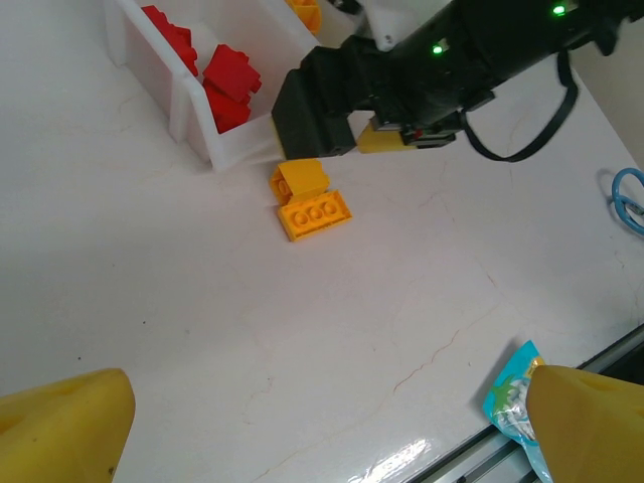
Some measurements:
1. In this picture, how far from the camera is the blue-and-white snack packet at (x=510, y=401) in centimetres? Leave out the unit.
35.8
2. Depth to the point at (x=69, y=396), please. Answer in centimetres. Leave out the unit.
7.6
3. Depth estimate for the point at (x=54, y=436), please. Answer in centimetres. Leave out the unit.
6.9
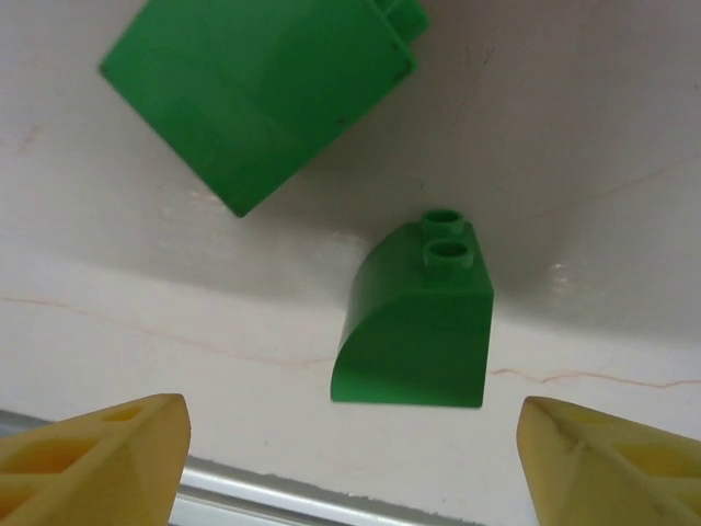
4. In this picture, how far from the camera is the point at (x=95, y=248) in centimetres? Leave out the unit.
12.0
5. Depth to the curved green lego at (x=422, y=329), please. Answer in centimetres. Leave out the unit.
8.0
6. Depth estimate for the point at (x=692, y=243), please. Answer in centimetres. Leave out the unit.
9.8
